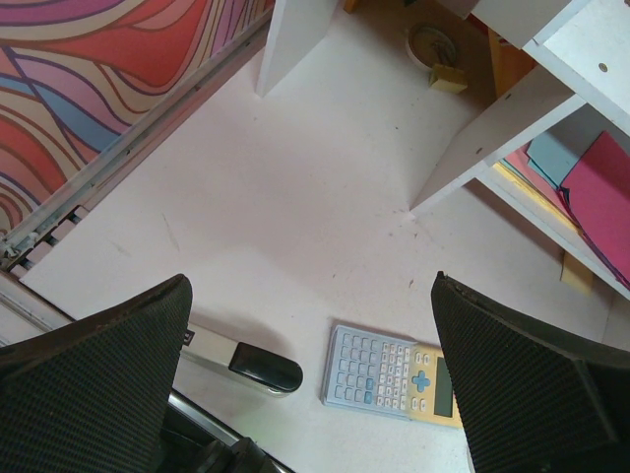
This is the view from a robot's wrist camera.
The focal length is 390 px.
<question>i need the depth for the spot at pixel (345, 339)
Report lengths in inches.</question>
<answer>around 15.9 inches</answer>
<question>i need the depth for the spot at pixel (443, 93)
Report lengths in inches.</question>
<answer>around 22.9 inches</answer>
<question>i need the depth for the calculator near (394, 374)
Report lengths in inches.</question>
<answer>around 15.9 inches</answer>
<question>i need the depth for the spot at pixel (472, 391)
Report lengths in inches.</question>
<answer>around 4.3 inches</answer>
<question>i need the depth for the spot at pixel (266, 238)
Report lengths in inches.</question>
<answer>around 16.9 inches</answer>
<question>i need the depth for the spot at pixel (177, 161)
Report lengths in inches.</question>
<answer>around 16.8 inches</answer>
